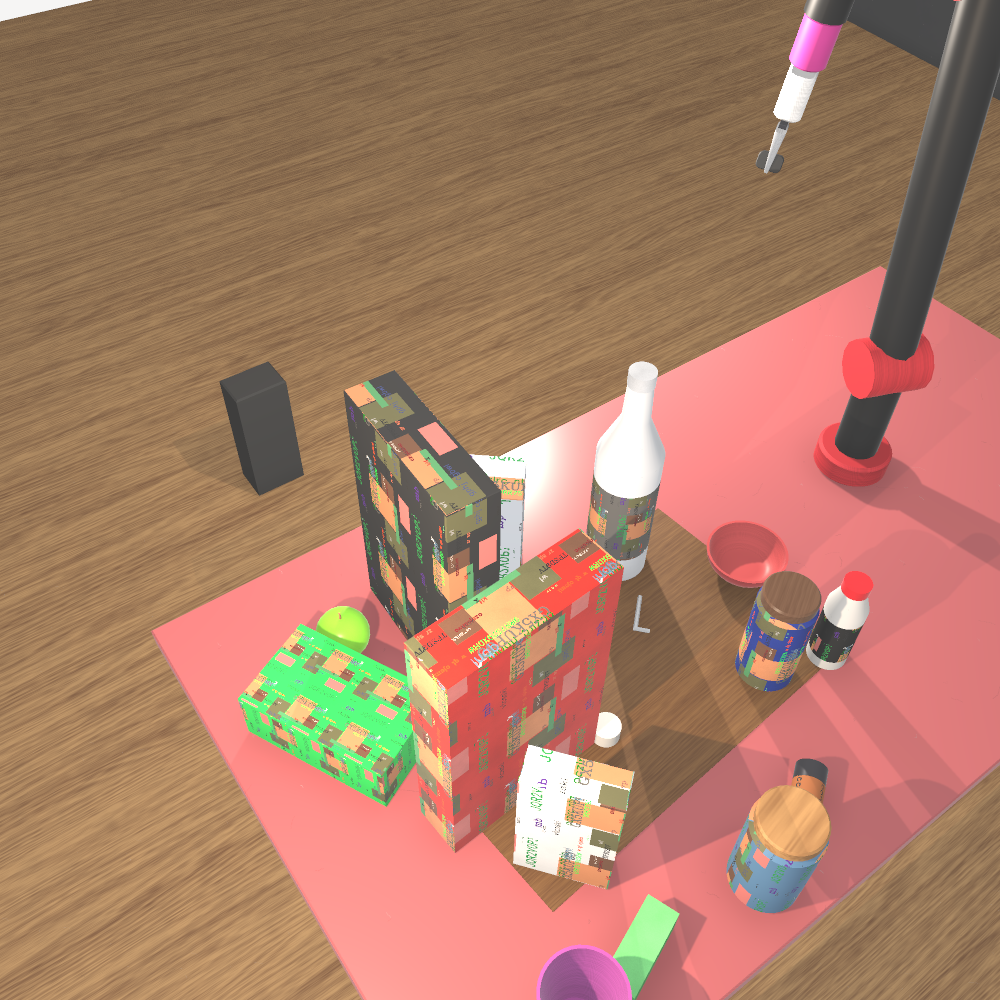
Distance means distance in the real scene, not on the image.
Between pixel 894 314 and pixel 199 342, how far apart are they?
2.194 m

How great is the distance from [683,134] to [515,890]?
3.355 m

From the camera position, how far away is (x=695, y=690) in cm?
111.1

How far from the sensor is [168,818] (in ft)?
6.309

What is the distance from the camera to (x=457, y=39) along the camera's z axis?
14.012ft

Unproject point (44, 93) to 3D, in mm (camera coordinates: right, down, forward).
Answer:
(-1779, -1588, 3895)

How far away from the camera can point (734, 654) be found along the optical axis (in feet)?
3.753

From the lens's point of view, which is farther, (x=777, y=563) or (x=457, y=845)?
(x=777, y=563)

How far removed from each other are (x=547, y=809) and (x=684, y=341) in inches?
87.89

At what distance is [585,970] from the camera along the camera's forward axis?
2.811 feet

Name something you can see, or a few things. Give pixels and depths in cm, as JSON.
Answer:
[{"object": "block", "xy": [645, 941], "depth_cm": 89.5}, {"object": "bottle", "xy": [840, 621], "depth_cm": 106.7}]

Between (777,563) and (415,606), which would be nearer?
(415,606)

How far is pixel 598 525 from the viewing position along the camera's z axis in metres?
1.156

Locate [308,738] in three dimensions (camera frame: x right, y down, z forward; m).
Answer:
(-0.191, 0.238, 0.995)

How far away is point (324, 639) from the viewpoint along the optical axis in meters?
1.070

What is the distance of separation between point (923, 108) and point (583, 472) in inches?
132.01

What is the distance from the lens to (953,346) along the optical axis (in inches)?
60.06

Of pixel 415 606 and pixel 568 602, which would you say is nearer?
pixel 568 602
